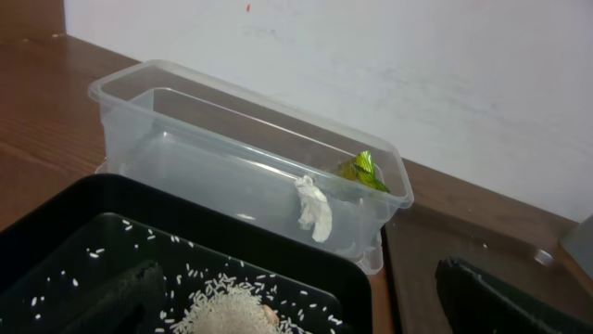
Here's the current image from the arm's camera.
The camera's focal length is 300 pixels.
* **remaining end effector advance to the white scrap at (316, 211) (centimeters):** 17.7
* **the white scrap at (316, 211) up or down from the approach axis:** down
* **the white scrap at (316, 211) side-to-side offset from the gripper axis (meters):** right by 0.017
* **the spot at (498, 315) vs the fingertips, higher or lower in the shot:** lower
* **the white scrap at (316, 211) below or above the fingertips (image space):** above
